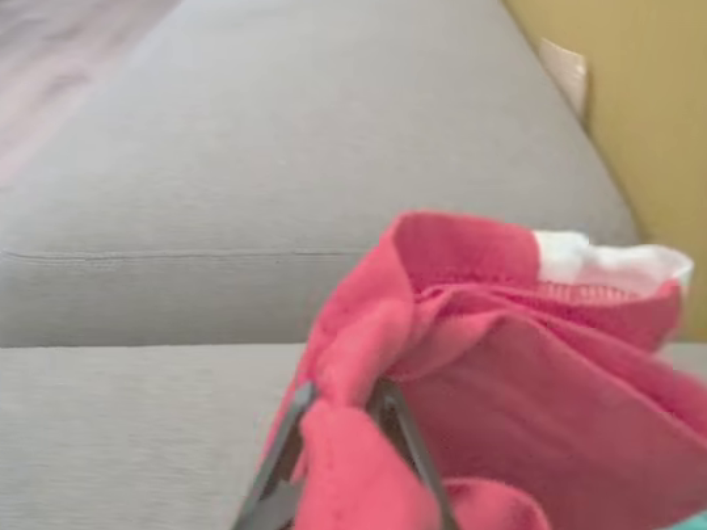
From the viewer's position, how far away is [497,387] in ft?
0.38

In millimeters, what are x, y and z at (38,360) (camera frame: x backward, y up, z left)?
(-343, -51, 172)

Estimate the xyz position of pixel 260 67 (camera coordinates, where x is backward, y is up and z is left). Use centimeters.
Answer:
(-73.6, 21.4, 10.3)

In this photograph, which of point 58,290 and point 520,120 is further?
point 520,120

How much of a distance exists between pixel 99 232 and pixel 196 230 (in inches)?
3.04

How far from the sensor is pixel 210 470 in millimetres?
261

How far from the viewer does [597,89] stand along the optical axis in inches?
29.01

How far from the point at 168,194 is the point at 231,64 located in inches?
10.81

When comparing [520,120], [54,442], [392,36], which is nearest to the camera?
[54,442]

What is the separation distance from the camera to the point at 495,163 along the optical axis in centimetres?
56.8

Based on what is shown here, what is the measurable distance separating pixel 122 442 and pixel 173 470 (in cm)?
3.2

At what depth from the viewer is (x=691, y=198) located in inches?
19.90

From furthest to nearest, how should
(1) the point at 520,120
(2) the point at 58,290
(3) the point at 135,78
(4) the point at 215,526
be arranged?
1. (3) the point at 135,78
2. (1) the point at 520,120
3. (2) the point at 58,290
4. (4) the point at 215,526

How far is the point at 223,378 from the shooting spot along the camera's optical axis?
322 millimetres

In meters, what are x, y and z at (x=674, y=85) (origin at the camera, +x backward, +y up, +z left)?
(-0.548, 0.144, -0.260)

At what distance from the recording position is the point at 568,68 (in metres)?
0.80

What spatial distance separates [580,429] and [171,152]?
517 millimetres

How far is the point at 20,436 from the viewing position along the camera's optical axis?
0.923 feet

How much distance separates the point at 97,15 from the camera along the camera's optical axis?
8.415ft

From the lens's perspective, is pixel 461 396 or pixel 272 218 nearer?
pixel 461 396

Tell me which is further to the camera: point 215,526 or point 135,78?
point 135,78

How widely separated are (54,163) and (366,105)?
0.29m

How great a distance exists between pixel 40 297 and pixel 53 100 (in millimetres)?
1480
